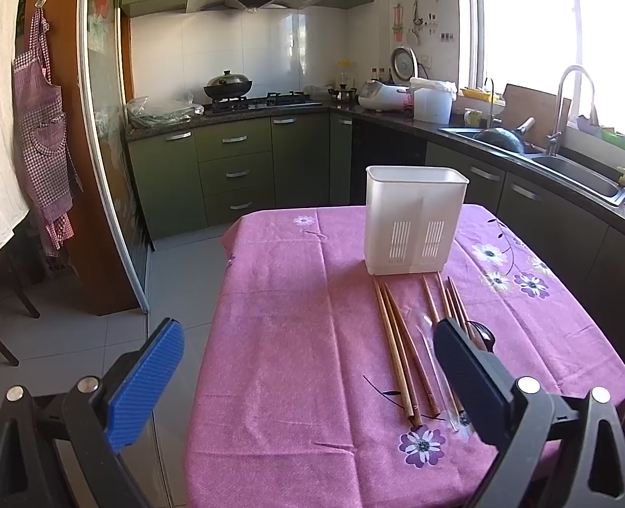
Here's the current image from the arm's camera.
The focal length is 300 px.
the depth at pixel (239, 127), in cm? 162.4 cm.
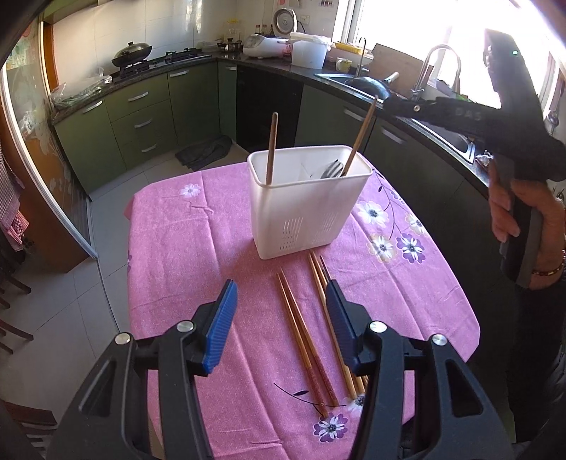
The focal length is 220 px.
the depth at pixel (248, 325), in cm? 27.3 cm.
